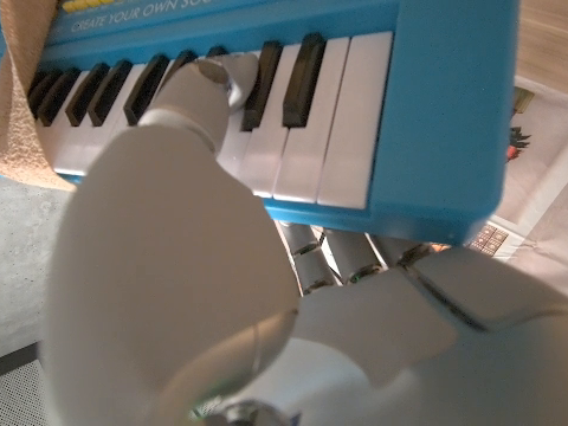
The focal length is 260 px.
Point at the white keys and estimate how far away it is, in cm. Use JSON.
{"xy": [304, 152], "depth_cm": 8.7}
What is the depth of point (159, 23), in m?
0.123
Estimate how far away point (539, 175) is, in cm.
41.1
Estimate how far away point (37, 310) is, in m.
1.036
